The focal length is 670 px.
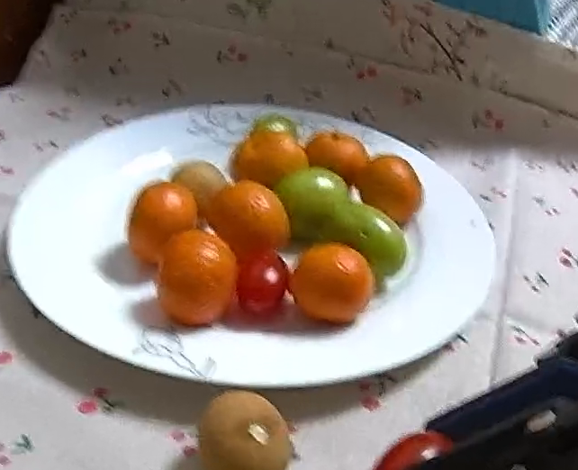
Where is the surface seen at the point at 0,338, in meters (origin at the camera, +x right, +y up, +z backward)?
(-0.108, -0.036, -0.234)

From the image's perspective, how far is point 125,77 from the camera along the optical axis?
16.54 inches

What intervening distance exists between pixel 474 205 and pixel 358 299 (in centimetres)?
10.6

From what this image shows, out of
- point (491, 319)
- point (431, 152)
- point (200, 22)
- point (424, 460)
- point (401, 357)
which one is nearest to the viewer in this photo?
point (424, 460)

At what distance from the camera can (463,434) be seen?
19.1cm

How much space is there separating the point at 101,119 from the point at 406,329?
0.240m

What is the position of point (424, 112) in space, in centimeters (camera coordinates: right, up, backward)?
(8.0, 7.5, -39.2)

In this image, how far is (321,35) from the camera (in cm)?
39.7

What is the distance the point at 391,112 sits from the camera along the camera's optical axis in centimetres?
39.7

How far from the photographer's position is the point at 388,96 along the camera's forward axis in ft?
1.303

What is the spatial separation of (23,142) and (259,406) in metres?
0.247

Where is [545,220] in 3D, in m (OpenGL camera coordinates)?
(0.130, 0.013, -0.327)

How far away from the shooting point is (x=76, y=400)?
0.699 feet

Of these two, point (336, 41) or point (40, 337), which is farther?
point (336, 41)

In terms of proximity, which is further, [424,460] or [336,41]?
[336,41]

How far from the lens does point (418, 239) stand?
29.2 cm

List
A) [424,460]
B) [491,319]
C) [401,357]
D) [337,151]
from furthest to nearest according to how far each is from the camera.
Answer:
[337,151] > [491,319] > [401,357] > [424,460]

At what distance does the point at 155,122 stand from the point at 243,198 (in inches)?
4.70

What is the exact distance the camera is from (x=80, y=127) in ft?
1.250

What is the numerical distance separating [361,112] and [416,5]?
2.92 inches

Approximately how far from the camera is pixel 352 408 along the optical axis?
219 mm

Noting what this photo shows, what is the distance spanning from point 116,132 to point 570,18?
53.0 centimetres

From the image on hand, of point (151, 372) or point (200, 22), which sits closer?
point (151, 372)
